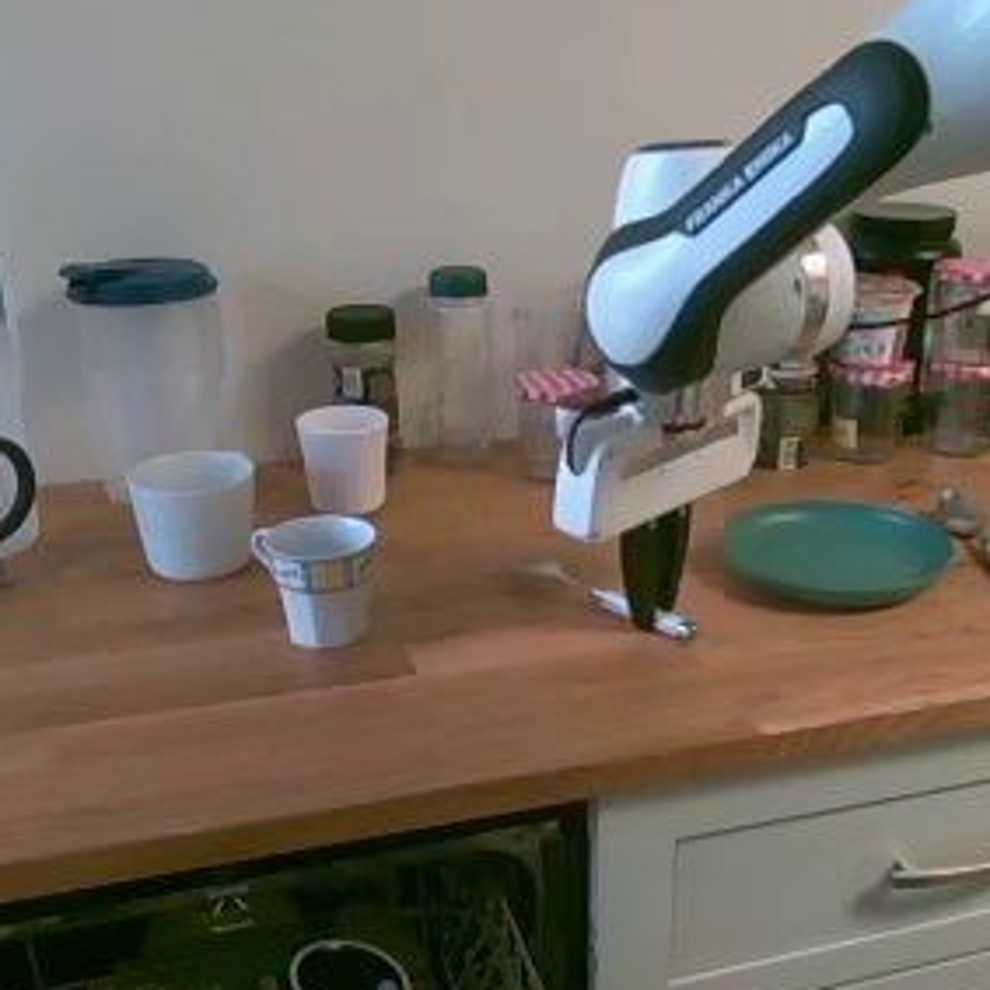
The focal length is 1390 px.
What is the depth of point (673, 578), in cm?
103.7
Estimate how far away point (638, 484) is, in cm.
95.3
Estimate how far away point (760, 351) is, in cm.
82.5
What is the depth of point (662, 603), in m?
1.04
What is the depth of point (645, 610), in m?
1.03
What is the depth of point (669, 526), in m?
1.02
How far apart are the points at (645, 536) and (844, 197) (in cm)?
34.4
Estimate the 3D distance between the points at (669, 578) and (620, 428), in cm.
15.0
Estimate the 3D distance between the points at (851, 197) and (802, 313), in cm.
13.5
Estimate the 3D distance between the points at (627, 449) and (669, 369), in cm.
14.2
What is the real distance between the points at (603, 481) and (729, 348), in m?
0.15
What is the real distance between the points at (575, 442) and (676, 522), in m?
0.14
